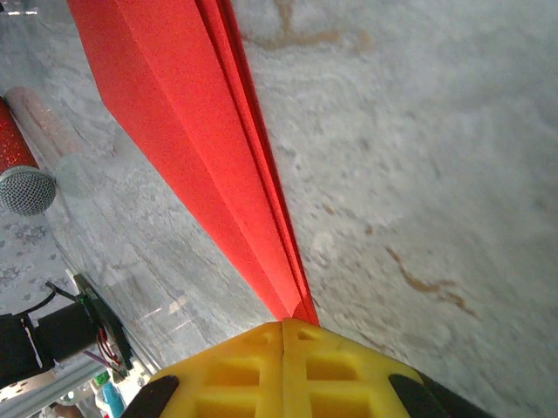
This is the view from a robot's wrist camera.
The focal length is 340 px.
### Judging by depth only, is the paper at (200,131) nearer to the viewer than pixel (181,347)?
Yes.

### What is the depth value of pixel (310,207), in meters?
About 0.071 m.

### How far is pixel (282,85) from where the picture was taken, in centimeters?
About 6.5 cm.

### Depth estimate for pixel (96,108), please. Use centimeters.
About 15.9 cm.

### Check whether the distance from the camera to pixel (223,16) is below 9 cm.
Yes.

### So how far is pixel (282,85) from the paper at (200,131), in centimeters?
About 3.5 cm.

